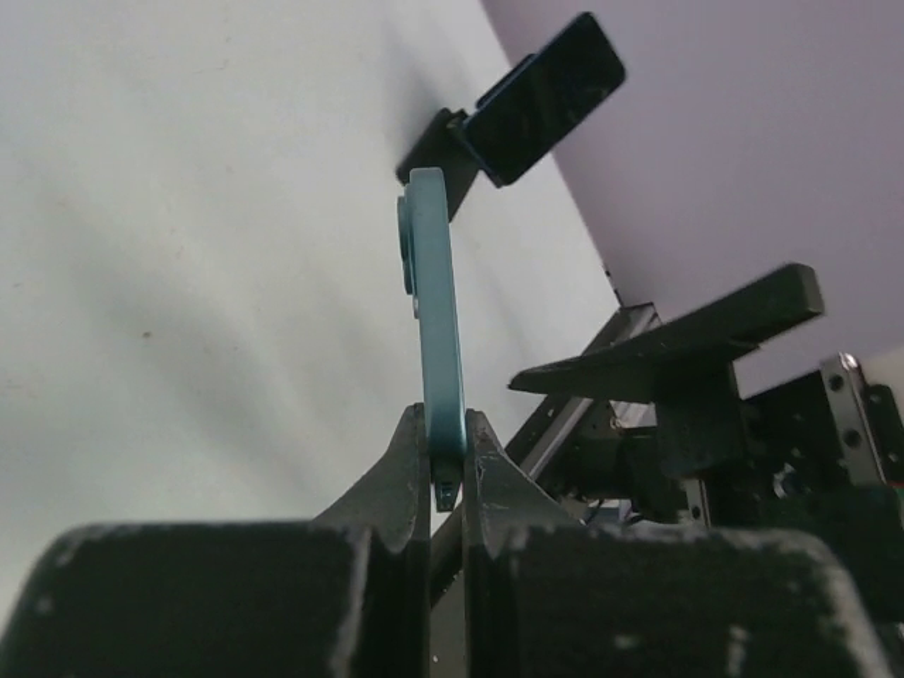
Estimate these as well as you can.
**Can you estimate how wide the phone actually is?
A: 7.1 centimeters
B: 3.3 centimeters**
A

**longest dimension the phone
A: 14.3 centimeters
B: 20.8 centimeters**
A

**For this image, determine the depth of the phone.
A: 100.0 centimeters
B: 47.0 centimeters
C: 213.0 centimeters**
B

